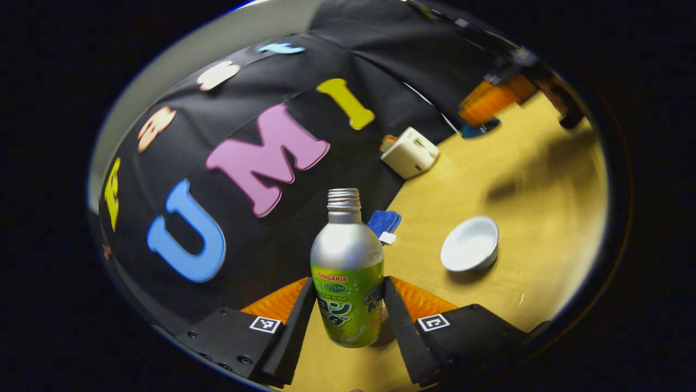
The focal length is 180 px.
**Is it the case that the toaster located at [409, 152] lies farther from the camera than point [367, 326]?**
Yes

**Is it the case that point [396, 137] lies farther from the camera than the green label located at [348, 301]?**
Yes

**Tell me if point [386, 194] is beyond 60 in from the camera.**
No

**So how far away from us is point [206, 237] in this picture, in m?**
Somewhere near 0.413 m.

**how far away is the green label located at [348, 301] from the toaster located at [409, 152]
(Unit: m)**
~0.602 m

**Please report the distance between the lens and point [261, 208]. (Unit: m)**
Roughly 0.496 m.

